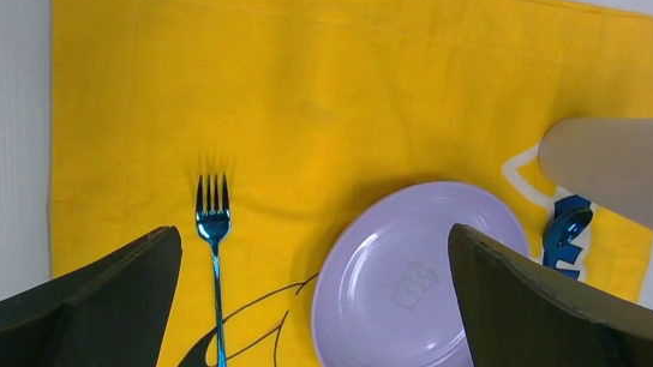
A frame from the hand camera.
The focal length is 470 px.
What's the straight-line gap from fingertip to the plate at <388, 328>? 27.8 cm
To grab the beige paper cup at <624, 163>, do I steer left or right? Right
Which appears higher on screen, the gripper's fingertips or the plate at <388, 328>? The gripper's fingertips
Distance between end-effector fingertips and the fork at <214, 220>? 19.8 cm
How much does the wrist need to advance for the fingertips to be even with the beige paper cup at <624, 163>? 14.7 cm
